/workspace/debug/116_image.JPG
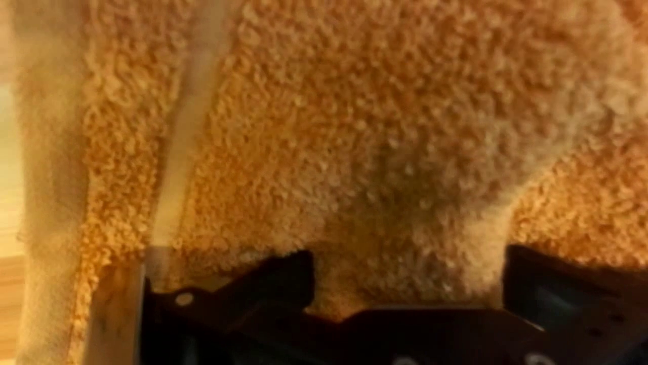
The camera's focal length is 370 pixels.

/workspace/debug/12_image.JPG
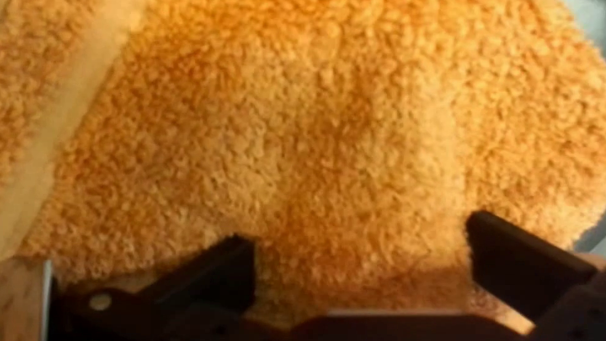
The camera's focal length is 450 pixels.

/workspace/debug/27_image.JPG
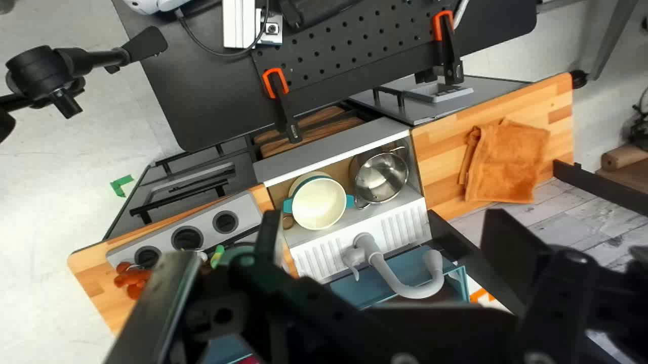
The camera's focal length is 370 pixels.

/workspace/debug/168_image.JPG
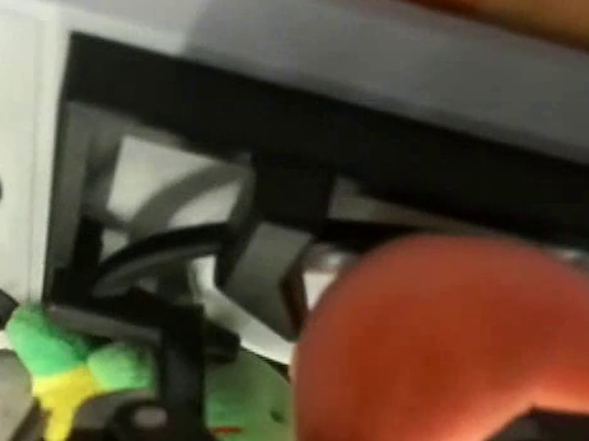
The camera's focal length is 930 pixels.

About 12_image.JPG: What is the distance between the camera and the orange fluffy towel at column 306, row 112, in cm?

About 12.4 cm

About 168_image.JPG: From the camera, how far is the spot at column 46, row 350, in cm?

About 20.0 cm

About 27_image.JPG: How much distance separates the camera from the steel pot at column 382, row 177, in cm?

About 87.1 cm

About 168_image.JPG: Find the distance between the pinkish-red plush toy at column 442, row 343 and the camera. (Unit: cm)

About 13.0 cm

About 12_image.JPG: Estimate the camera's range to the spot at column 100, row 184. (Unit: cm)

About 11.7 cm

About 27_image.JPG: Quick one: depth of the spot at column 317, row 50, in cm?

About 53.7 cm

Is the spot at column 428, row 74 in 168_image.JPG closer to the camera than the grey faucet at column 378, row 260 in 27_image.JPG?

Yep

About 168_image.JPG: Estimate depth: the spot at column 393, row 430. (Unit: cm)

About 12.9 cm

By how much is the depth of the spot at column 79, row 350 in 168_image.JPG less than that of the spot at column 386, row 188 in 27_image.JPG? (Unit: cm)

67.9 cm

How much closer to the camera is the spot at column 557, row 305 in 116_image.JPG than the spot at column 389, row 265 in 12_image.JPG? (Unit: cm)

2.0 cm

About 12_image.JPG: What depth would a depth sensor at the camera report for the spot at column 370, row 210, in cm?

About 12.5 cm

